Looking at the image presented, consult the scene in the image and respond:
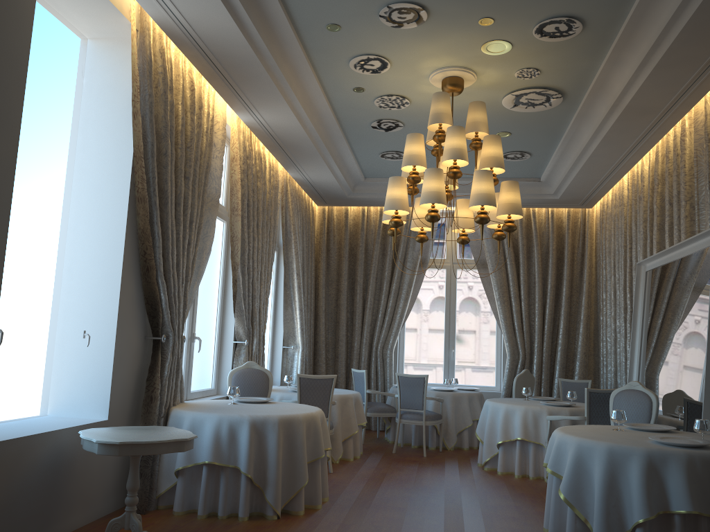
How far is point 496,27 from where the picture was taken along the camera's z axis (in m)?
5.49

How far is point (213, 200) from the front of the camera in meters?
6.76

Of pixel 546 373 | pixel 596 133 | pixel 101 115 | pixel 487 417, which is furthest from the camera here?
pixel 546 373

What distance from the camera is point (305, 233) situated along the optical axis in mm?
10537

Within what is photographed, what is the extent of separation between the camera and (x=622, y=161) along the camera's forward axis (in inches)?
324

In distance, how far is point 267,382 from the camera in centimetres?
699

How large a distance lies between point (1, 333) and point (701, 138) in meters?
6.72

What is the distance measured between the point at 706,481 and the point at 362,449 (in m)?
4.95

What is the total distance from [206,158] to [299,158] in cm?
242

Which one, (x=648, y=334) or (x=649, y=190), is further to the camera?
(x=649, y=190)

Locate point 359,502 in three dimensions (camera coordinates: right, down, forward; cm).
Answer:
(4, 221, 574)

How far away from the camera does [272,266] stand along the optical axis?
873 centimetres

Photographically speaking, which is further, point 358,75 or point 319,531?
point 358,75

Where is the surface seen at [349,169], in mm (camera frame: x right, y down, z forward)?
(-94, -1544, 9817)

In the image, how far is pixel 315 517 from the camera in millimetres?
5183

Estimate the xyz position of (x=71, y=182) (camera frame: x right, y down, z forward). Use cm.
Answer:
(-245, -72, 531)

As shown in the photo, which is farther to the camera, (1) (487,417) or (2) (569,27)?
(1) (487,417)

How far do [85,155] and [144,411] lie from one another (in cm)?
228

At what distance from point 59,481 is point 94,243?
192cm

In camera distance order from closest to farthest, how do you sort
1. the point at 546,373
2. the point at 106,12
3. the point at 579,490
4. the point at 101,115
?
the point at 579,490
the point at 106,12
the point at 101,115
the point at 546,373

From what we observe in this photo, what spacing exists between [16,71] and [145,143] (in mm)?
1518

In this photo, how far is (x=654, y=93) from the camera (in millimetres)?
6105

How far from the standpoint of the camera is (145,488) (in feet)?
16.7
